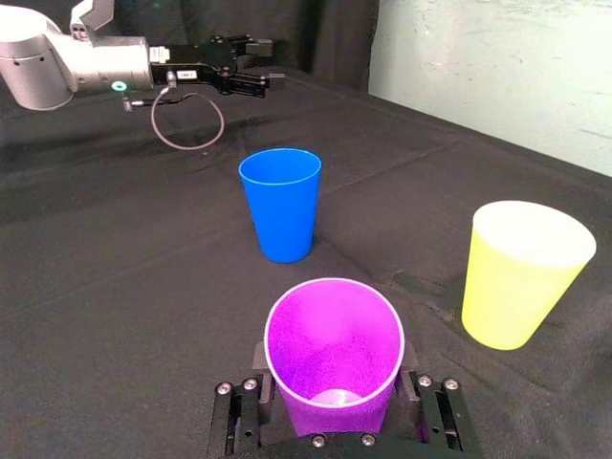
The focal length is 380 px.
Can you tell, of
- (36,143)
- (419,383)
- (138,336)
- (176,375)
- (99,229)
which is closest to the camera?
(419,383)

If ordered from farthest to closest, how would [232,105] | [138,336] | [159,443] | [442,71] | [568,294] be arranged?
[442,71]
[232,105]
[568,294]
[138,336]
[159,443]

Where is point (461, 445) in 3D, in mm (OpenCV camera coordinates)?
(53, 73, 131)

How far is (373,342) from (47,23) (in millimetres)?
447

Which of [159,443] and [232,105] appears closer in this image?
[159,443]

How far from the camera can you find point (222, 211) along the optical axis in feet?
1.284

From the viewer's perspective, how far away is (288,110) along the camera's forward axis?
2.118 ft

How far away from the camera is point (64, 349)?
0.256 meters

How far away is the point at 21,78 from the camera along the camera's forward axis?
0.377 m

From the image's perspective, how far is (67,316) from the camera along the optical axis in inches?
11.07

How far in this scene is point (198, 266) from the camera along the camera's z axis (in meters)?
0.323

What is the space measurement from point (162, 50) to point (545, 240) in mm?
425

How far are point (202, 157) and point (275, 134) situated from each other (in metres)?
0.118

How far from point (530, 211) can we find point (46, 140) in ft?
2.117

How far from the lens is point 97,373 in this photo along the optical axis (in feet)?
0.790

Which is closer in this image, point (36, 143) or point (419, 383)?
point (419, 383)

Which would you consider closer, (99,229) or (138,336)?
(138,336)

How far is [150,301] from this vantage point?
29.1 centimetres

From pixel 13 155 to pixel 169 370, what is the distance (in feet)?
1.556

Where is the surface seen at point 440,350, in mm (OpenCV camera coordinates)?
(86, 76, 247)

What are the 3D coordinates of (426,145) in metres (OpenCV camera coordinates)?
(0.160, -0.122, 0.511)

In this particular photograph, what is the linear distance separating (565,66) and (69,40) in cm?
75.1

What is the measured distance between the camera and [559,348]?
246mm
